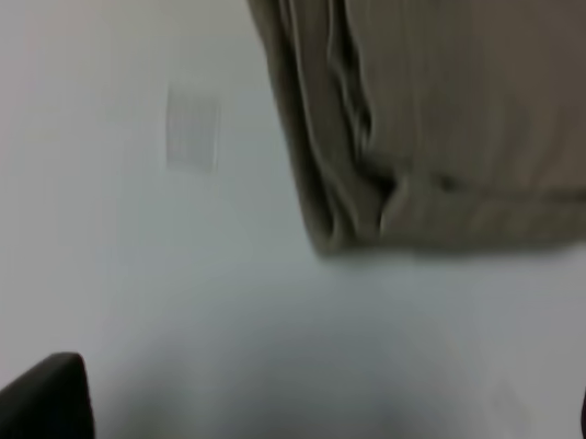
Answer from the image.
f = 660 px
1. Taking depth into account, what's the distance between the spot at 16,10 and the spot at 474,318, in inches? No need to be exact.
8
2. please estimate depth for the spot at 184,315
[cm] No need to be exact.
23
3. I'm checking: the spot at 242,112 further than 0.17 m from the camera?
yes
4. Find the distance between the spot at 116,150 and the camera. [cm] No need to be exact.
23
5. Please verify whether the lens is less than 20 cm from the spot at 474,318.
no
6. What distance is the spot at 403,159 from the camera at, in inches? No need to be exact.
10
